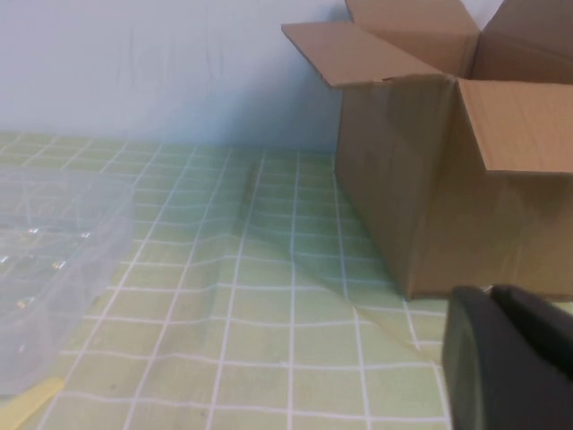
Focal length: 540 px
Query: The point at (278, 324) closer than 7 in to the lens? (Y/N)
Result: N.
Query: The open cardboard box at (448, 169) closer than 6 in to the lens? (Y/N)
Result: N.
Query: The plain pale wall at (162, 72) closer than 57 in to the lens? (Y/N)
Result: Y.
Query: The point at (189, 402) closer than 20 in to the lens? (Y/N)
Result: Y.
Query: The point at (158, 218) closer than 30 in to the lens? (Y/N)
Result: Y.
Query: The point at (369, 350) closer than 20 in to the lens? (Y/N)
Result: Y.
